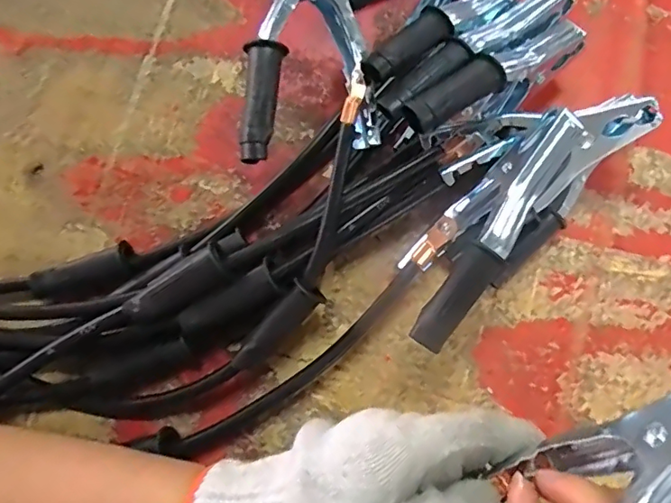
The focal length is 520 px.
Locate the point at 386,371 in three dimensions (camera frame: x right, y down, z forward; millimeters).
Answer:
(34, 74, 335)

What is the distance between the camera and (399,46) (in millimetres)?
286

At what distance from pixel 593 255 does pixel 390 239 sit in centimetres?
13.4

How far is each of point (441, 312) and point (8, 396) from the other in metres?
0.259

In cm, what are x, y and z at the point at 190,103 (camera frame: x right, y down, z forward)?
(-10.2, -10.7, 38.1)

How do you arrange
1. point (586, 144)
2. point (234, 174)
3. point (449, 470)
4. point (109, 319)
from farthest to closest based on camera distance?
point (234, 174) > point (109, 319) > point (586, 144) > point (449, 470)

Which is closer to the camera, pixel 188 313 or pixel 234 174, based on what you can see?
pixel 188 313

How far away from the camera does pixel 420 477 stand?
0.709ft

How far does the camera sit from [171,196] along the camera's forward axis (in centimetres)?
36.9

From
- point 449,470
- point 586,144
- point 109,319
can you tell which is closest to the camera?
point 449,470

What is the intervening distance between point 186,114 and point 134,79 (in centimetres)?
4.8

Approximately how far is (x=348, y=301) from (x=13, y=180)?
0.245m

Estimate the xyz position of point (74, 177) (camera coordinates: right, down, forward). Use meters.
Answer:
(-0.178, -0.053, 0.382)

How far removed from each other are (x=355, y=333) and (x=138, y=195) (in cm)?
17.7

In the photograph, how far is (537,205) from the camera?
0.302 metres

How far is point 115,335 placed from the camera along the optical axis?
0.326 m

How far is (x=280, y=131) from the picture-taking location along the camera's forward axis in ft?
1.208

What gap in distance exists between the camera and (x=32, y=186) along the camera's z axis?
38.4 cm

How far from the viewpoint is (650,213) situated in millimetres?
329

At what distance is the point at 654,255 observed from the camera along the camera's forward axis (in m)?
0.325

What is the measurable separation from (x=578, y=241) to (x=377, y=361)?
15.2 centimetres

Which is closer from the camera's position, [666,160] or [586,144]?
[586,144]
